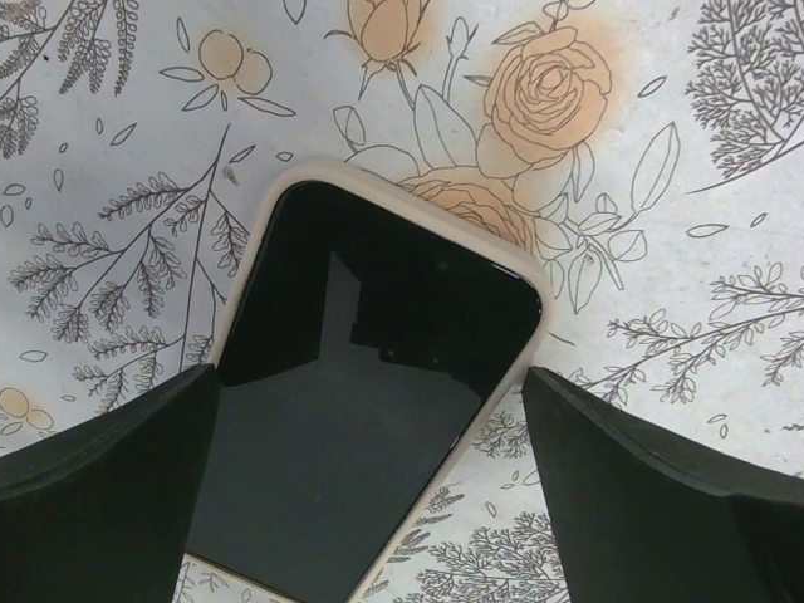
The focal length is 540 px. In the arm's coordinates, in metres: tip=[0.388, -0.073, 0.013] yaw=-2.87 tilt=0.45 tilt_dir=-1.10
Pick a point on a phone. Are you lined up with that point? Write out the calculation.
Phone: pixel (380, 332)
Where the gripper would land: (372, 375)
Offset right in the image ≈ 0.002 m
Offset up in the image ≈ 0.015 m
Image right, in the arm's axes = (cos(yaw), sin(yaw)) = (cos(-2.87), sin(-2.87)) = (-0.963, -0.268)
Image up, in the arm's axes = (-sin(yaw), cos(yaw)) = (0.268, -0.963)
Move = offset right * image right + offset up * image up = 0.002 * (-0.963, -0.268) + 0.015 * (0.268, -0.963) = (0.002, -0.015) m
New position = tip + move = (0.388, -0.073) + (0.002, -0.015) = (0.390, -0.088) m
Length of the move = sqrt(0.002^2 + (-0.015)^2) = 0.015 m
Lined up (within 0.02 m)? 0.015 < 0.02, so yes
